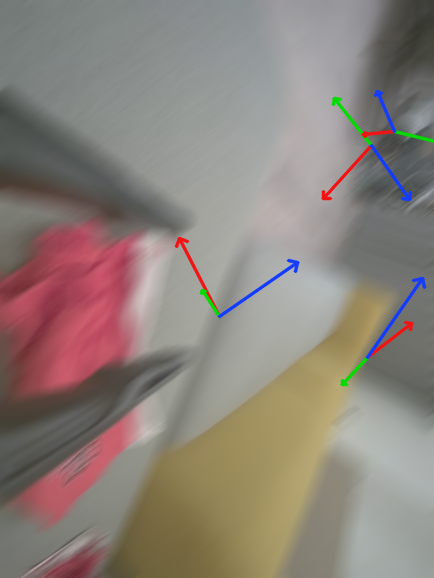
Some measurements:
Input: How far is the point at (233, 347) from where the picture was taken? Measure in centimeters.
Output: About 69 centimetres from the camera.
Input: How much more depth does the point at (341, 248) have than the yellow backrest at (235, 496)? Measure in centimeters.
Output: I'd say 255 centimetres.
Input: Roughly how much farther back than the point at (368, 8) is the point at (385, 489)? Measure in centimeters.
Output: About 26 centimetres further away.
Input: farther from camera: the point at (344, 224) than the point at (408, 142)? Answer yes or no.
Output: yes
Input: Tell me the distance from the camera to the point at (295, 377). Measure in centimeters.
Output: Estimated at 168 centimetres.
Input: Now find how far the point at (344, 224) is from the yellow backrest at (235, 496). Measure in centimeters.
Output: It comes to 273 centimetres.
